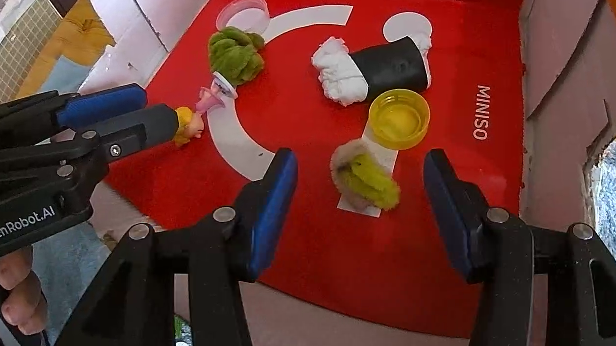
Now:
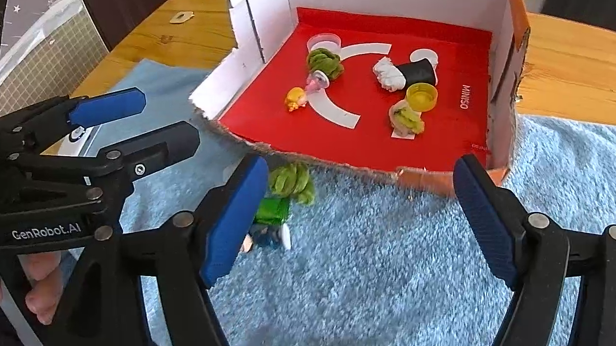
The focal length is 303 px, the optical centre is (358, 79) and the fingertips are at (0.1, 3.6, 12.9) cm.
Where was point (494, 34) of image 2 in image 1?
out of view
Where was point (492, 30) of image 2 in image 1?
out of view
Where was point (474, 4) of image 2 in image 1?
out of view
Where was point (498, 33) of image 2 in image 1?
out of view
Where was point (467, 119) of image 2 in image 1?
[486, 163]
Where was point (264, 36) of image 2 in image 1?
[158, 15]
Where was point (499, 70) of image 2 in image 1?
[544, 63]
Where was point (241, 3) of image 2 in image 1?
out of view
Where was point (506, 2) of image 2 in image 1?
out of view
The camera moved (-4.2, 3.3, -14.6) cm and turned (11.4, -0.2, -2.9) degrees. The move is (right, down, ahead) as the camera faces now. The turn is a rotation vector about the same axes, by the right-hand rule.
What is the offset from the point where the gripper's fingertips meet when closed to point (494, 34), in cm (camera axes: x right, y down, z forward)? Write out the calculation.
Match in image 1: out of view, so can't triangulate
Depth ≈ 32.5 cm
Right of the camera ≈ 15.8 cm
Down from the camera ≈ -5.2 cm
Offset = (right, down, depth) - fingertips = (15.8, -5.2, 32.5) - (0.1, 3.6, 12.9) = (15.7, -8.8, 19.6) cm
Between the fingers? no
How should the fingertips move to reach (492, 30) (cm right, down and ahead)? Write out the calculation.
Match in image 1: out of view, so can't triangulate
Depth ≈ 32.4 cm
Right of the camera ≈ 15.5 cm
Down from the camera ≈ -5.7 cm
Offset = (right, down, depth) - fingertips = (15.5, -5.7, 32.4) - (0.1, 3.6, 12.9) = (15.4, -9.3, 19.5) cm
Between the fingers? no
